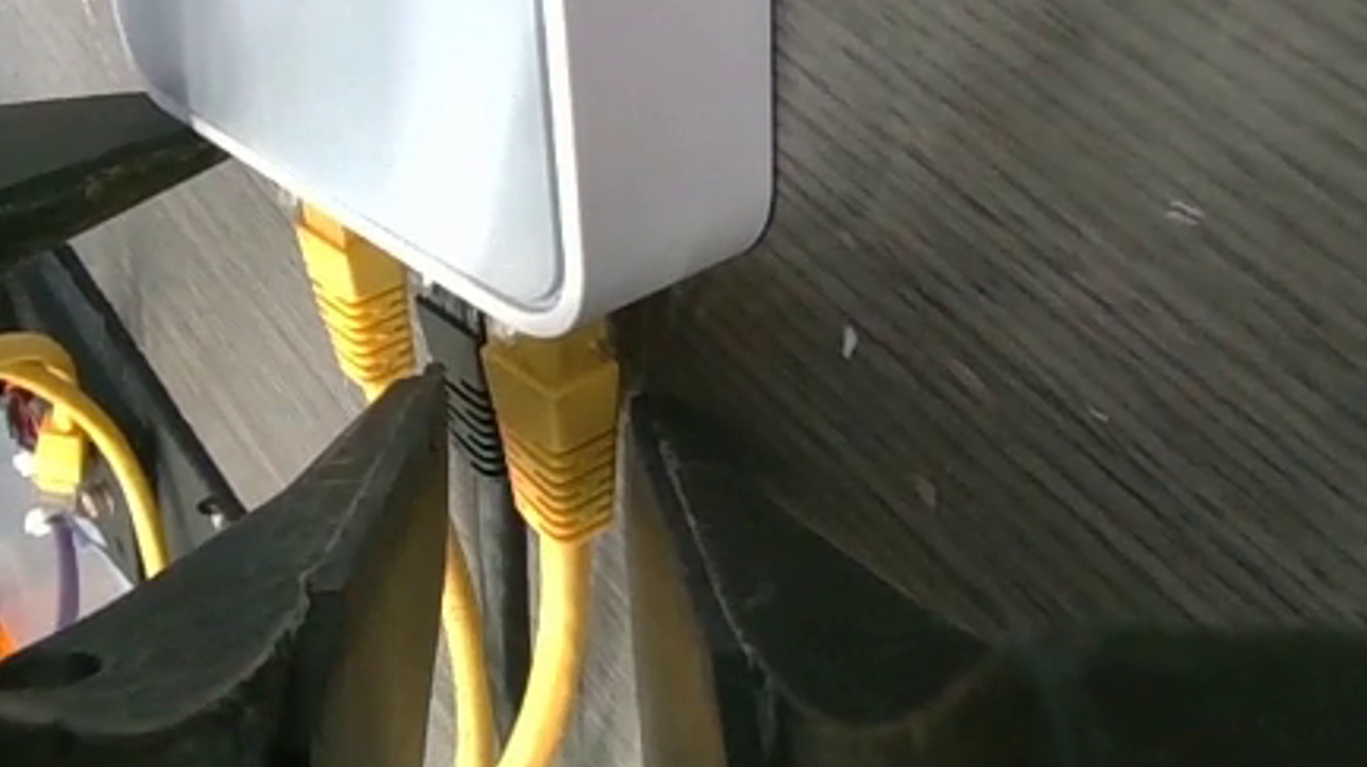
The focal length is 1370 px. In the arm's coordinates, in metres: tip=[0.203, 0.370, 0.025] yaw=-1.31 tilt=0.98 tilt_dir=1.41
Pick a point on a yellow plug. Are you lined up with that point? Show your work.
Yellow plug: pixel (547, 370)
Spot straight below the gripper: (522, 412)
Gap right in the image ≈ 0.004 m
Gap up in the image ≈ 0.007 m
Image right, in the arm's axes = (cos(yaw), sin(yaw)) = (cos(-1.31), sin(-1.31)) = (0.258, -0.966)
Image up, in the arm's axes = (-sin(yaw), cos(yaw)) = (0.966, 0.258)
Move = gap right · image right + gap up · image up = 0.004 · (0.258, -0.966) + 0.007 · (0.966, 0.258) = (0.008, -0.002) m
Goal = tip + move = (0.203, 0.370) + (0.008, -0.002) = (0.211, 0.368) m
Distance to move = √(0.008² + (-0.002)²) = 0.008 m
Lined up (within 0.02 m)? 0.008 < 0.02, so yes
